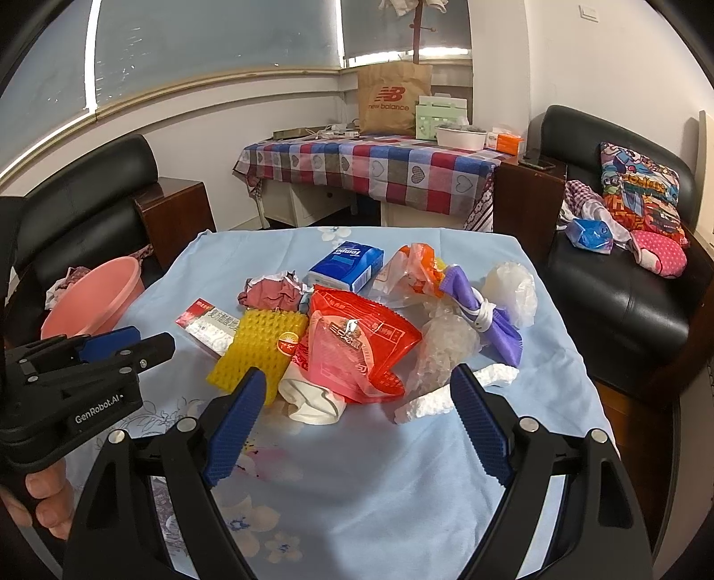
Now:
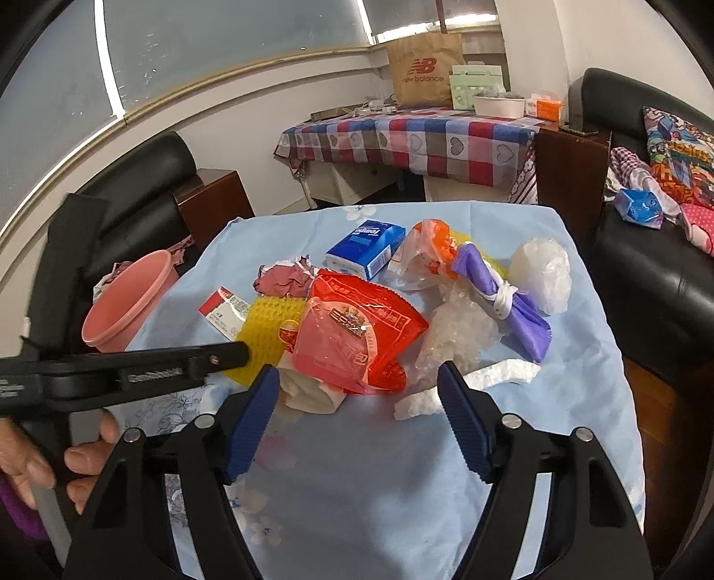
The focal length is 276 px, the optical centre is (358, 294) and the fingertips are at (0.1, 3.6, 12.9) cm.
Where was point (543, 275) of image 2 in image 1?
[515, 293]
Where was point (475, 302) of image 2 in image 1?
[460, 317]
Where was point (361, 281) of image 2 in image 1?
[356, 297]
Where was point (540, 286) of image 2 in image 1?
[512, 303]
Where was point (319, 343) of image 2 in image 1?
[322, 354]
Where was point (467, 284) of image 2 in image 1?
[451, 301]
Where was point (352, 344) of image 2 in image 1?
[351, 355]
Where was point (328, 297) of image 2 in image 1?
[326, 311]
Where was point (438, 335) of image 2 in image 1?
[436, 344]
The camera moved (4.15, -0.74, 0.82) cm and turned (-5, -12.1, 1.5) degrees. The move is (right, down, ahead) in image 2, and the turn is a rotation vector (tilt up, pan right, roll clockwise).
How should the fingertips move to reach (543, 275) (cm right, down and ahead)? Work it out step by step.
In image 1: (515, 293)
Lens distortion: too large to triangulate
Depth by eye ≈ 17.2 cm
Right of the camera ≈ 13.8 cm
Down from the camera ≈ -1.4 cm
Offset = (right, down, depth) - fingertips = (13.8, -1.4, 17.2) - (0.1, 3.6, 12.9) = (13.7, -5.0, 4.3) cm
Is that point where the fingertips would close? no
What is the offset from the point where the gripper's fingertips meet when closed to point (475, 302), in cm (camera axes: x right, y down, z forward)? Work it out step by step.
In image 1: (460, 317)
Lens distortion: small
Without the rotation = (460, 317) rotated by (5, 12.1, -1.5) degrees = (533, 290)
Disparity in x = 533 - 475 = 58 px
Pixels from centre = 533 - 358 = 175 px
Depth = (focal length * move right - pixels from centre * move ahead) / disparity = (276 * 4.15 - 175 * 0.82) / 58 = (1145.4 - 143.5) / 58 = 1001.9 / 58 = 17.3 cm
Right of the camera ≈ 7.8 cm
Down from the camera ≈ 0.6 cm
Offset = (right, down, depth) - fingertips = (7.8, 0.6, 17.3) - (0.1, 3.6, 12.9) = (7.7, -3.0, 4.4) cm
Is that point where the fingertips would close? no
